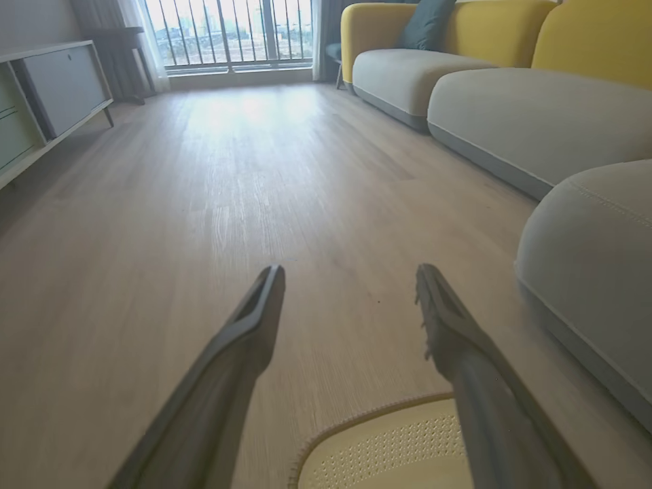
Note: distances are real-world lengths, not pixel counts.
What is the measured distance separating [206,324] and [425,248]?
0.624 meters

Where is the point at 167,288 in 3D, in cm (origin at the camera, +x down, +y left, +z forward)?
(11.5, 41.5, 92.1)

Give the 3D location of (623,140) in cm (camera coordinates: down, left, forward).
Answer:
(-27.3, -78.0, 77.7)

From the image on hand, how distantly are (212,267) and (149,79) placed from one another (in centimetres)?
287.9

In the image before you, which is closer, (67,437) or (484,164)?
(67,437)

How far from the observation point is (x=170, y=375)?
700mm

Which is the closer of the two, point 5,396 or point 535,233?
point 535,233

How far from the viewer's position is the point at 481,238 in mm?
993

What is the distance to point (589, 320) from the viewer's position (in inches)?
20.37

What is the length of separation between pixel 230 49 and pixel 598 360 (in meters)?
3.890

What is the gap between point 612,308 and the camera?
1.554 feet

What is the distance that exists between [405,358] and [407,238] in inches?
17.28

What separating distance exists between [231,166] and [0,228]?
857 mm

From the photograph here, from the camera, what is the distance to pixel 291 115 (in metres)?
2.342

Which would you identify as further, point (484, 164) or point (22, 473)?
point (484, 164)

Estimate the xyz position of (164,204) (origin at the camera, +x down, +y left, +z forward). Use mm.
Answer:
(-153, 617, 1331)

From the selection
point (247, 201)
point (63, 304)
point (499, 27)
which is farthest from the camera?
point (499, 27)

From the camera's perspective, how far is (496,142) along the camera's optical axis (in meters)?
1.242

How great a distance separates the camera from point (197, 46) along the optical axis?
10.857ft

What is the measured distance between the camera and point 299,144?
1.837m

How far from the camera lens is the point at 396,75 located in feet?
6.332

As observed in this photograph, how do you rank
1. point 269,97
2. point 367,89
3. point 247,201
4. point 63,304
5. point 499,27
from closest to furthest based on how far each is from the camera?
point 63,304, point 247,201, point 499,27, point 367,89, point 269,97

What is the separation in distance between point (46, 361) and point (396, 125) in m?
1.920
